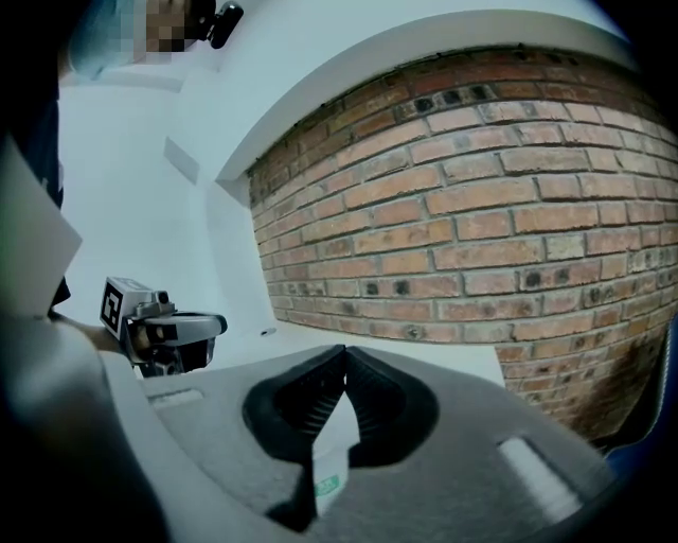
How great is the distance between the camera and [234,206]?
59.6 centimetres

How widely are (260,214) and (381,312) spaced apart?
611 mm

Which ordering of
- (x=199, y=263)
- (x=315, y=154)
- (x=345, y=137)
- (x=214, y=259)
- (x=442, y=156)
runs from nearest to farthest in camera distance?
1. (x=442, y=156)
2. (x=345, y=137)
3. (x=315, y=154)
4. (x=199, y=263)
5. (x=214, y=259)

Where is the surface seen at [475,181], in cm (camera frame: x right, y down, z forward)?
(26.1, -17.6, 24.1)

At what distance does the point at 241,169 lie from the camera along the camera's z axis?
522 millimetres

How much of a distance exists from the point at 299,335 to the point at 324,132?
2.169 feet

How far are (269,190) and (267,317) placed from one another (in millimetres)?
549

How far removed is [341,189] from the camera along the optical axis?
40.0 cm

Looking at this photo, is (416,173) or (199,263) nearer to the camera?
(416,173)

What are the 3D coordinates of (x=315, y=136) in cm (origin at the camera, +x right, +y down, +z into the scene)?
(-8.7, -41.0, 40.4)

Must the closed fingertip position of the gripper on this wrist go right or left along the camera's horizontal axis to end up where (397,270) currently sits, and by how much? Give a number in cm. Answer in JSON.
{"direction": "right", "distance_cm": 13.5}

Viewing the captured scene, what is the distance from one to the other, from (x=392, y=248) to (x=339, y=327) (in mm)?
301

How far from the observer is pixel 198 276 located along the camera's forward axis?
1.598ft

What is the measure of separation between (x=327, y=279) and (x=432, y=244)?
1.002 feet

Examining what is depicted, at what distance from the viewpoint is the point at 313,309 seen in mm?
550

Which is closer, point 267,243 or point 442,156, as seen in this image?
point 442,156

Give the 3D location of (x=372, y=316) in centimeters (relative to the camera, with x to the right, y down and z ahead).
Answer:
(7.9, 12.7, 42.9)

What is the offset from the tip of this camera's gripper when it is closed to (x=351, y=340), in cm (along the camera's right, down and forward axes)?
(2.9, 15.6, 34.6)

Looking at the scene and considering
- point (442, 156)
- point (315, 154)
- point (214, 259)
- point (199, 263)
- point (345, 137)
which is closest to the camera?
point (442, 156)

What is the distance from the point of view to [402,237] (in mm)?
346

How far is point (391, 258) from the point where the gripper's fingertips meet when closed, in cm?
30.2

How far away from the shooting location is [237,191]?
60.3 cm

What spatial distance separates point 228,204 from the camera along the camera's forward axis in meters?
0.575

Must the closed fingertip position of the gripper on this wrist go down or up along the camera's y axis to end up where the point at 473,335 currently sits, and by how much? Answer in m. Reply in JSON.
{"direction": "down", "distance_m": 0.098}

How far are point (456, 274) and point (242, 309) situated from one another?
0.748 m

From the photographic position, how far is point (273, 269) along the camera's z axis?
632mm
